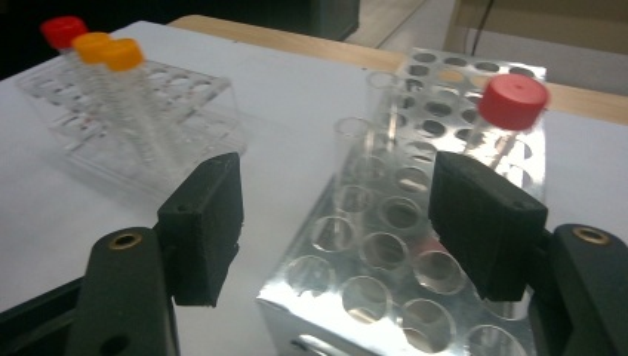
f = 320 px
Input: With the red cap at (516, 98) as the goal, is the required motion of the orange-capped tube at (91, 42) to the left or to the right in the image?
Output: right
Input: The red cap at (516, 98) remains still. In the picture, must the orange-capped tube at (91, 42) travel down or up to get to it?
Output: down
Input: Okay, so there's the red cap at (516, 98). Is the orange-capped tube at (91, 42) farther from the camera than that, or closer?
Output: farther
